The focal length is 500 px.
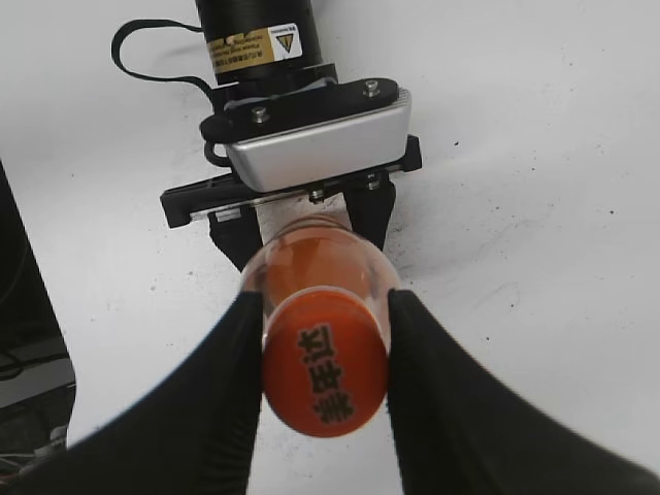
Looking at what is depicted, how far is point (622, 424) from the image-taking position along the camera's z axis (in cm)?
34.2

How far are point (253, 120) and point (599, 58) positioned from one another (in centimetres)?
26.8

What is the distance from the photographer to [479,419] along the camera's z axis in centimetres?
7.1

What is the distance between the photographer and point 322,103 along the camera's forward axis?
0.603 ft

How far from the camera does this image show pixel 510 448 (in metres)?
0.06

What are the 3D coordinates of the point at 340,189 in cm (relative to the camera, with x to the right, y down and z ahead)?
(0.4, -2.0, 26.0)

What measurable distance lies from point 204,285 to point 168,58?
0.15 metres

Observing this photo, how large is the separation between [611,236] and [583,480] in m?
0.33

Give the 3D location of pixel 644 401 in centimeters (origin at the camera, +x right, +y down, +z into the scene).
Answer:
(20.9, 11.6, 34.2)

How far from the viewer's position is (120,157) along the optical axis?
1.121ft

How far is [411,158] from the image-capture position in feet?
0.88

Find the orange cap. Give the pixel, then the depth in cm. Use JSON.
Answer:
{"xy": [324, 361], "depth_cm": 10.2}

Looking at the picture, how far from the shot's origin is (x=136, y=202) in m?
0.34

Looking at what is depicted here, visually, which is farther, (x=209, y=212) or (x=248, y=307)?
(x=209, y=212)

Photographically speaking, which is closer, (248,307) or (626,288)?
(248,307)

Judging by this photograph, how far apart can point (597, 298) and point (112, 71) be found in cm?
35.8

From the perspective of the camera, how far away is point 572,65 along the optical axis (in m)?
0.34
